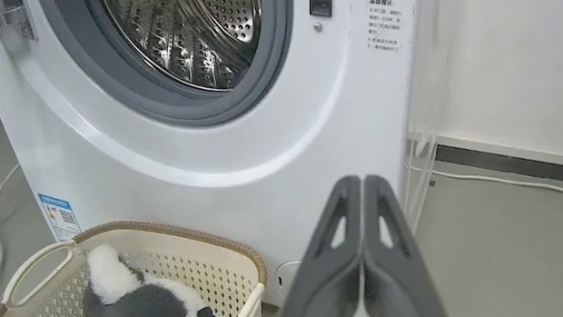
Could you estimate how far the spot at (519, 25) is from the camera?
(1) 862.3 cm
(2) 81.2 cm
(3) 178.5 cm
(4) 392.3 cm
2
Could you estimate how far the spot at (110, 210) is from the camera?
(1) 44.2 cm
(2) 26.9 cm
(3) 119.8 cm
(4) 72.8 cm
4
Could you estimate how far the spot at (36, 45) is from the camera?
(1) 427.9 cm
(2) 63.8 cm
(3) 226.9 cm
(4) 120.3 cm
2
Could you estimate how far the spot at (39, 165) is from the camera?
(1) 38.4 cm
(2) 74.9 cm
2
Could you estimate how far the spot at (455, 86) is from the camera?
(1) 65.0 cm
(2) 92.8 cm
2
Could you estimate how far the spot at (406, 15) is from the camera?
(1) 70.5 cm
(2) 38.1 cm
2
